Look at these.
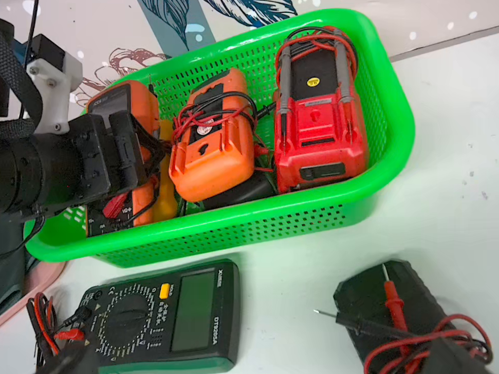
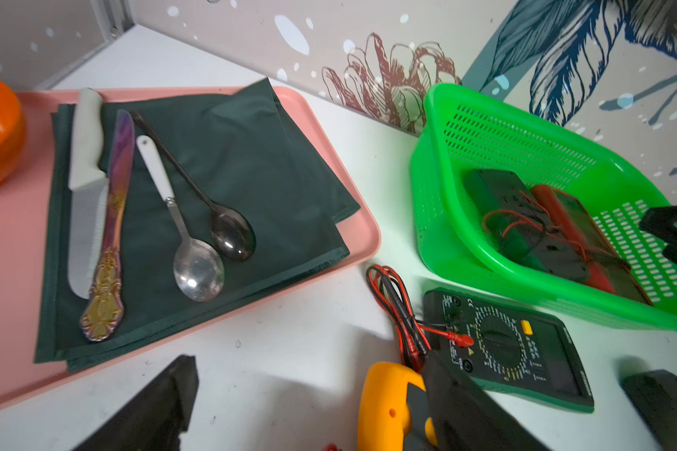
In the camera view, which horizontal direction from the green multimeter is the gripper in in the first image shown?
right
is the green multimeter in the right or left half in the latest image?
right
